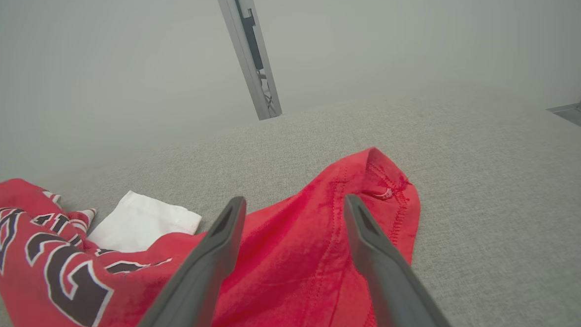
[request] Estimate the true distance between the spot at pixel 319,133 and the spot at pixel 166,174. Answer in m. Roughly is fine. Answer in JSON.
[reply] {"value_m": 0.20}
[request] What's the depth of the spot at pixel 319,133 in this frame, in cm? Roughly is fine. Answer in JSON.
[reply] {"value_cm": 31}
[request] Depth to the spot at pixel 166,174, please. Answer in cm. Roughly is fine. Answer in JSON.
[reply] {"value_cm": 31}
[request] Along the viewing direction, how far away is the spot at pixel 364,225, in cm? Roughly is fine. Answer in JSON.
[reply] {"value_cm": 8}
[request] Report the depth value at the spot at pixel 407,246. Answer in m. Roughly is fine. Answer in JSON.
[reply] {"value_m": 0.16}
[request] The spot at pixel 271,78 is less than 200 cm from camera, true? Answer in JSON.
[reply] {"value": true}
